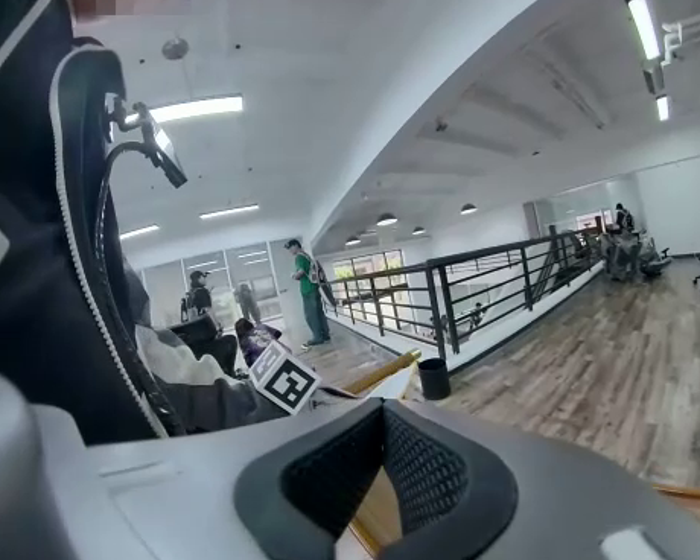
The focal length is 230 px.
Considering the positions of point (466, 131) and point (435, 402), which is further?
point (466, 131)

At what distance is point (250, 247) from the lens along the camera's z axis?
559.0cm

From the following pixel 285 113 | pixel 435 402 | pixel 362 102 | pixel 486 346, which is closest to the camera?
pixel 435 402

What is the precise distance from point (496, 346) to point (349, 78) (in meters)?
3.578

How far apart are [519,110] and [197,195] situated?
7.045 m

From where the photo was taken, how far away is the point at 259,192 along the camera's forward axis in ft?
17.992

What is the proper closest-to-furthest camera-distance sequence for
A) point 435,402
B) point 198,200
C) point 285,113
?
point 435,402 → point 285,113 → point 198,200

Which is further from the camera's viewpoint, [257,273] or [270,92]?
[257,273]

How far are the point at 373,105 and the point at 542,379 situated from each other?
2957mm

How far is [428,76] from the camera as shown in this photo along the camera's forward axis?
125.7 centimetres

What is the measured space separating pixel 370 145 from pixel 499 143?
4.276 meters

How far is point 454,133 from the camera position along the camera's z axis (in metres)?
3.928

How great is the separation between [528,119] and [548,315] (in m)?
4.029

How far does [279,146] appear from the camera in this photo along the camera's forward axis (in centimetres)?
388.4

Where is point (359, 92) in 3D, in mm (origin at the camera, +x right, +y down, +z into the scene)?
(47, -2232, 2290)

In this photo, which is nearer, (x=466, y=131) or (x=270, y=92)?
(x=270, y=92)

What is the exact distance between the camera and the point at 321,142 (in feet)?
12.885

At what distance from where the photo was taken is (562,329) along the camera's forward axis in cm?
176.9

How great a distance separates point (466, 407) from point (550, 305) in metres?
2.287

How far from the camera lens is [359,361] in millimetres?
2702

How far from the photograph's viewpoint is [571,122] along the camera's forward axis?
2.977 meters

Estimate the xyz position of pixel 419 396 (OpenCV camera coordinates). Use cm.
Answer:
(52.5, 92.4, 162.0)

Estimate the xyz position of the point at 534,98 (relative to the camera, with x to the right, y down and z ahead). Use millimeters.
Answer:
(3060, -3243, 2553)
